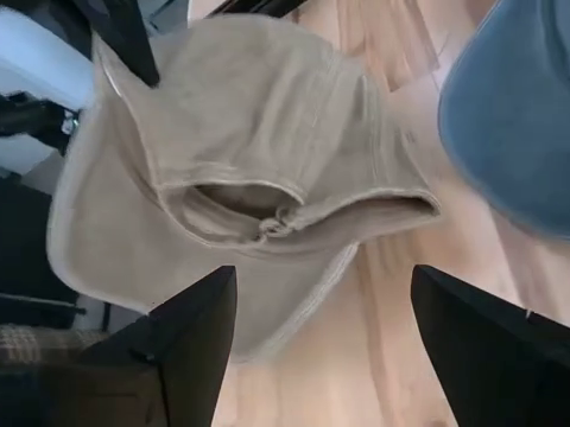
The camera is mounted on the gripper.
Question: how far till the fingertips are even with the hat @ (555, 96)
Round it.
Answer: 15 cm forward.

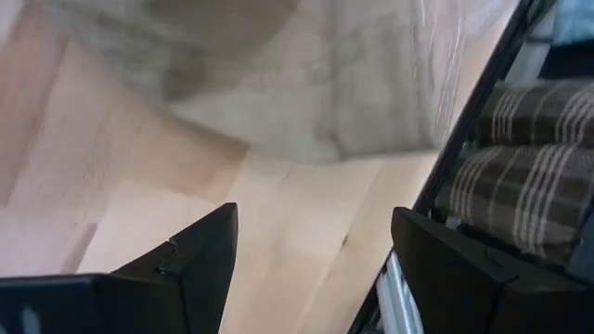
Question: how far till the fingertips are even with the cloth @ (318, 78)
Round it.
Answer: 6 cm forward.

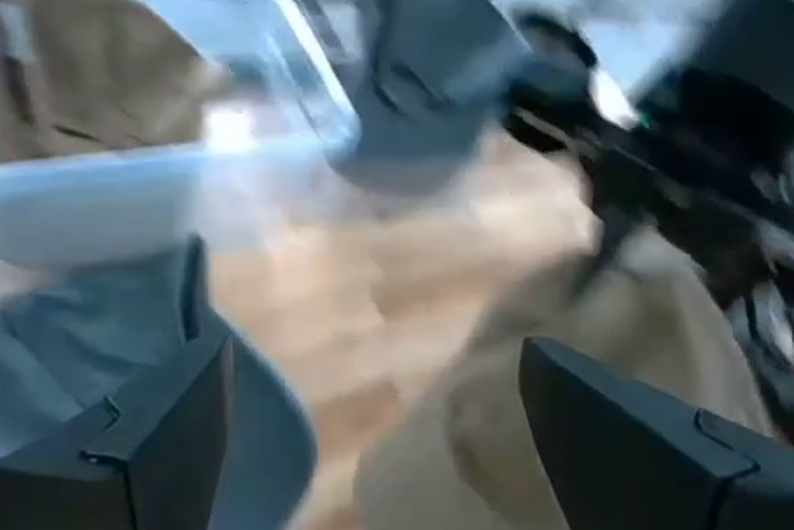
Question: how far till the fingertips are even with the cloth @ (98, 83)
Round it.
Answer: 33 cm forward.

